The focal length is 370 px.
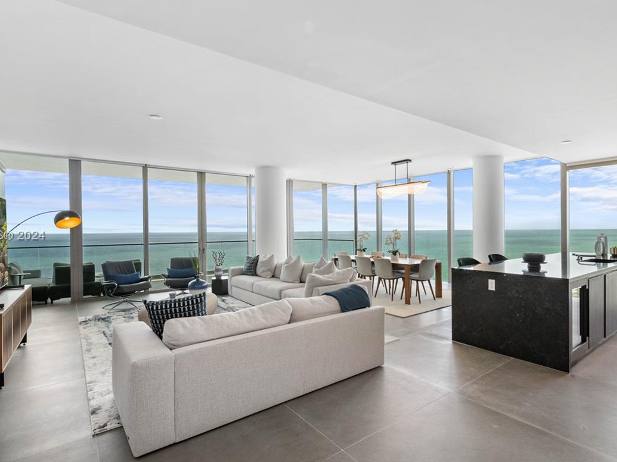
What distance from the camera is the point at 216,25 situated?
2.15m

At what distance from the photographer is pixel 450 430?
230cm

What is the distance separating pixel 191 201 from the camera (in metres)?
8.41

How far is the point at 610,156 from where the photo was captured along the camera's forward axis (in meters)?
5.62

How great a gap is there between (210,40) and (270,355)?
6.90ft

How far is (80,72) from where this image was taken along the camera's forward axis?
10.9 feet

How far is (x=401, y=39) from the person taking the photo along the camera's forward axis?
2248 millimetres

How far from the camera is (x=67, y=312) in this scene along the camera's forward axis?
607 cm

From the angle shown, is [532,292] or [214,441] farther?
[532,292]

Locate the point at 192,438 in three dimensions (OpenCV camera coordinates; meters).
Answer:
(-0.72, 1.32, 2.37)

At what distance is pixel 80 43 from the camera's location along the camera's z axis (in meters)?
2.81

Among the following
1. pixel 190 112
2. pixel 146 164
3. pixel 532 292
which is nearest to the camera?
pixel 532 292

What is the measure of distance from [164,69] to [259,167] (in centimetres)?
473

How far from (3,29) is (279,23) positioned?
1.97 m

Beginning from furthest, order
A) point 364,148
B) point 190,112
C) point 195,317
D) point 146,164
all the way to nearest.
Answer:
point 146,164, point 364,148, point 190,112, point 195,317

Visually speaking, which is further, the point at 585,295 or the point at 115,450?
the point at 585,295

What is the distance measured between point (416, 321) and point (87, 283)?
236 inches

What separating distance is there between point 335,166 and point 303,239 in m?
3.67

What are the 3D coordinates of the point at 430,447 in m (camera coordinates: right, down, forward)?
(0.74, 1.29, 2.13)

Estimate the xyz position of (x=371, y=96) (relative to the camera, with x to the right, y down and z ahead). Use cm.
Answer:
(56, -116, 319)

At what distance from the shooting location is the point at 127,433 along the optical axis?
229 cm

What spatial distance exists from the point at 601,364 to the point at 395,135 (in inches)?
146

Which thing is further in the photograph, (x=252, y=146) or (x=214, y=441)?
(x=252, y=146)
